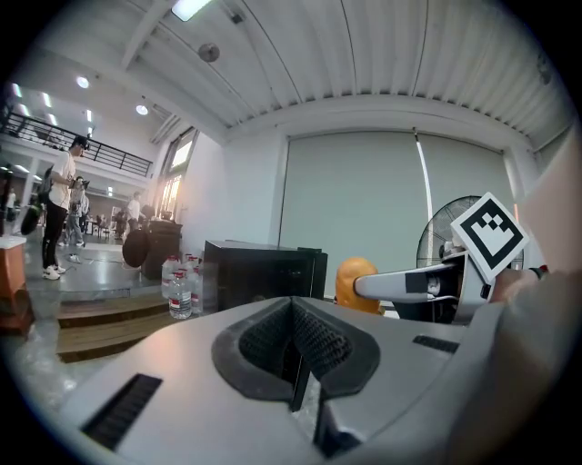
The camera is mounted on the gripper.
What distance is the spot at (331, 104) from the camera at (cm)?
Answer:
148.9 cm.
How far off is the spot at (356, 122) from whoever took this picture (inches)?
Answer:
60.6 in.
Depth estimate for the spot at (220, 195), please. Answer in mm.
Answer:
2181 mm.
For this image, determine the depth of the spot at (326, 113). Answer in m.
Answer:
1.534 m.
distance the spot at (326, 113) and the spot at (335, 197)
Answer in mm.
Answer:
1202 mm.
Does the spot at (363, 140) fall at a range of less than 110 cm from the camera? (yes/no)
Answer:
No.
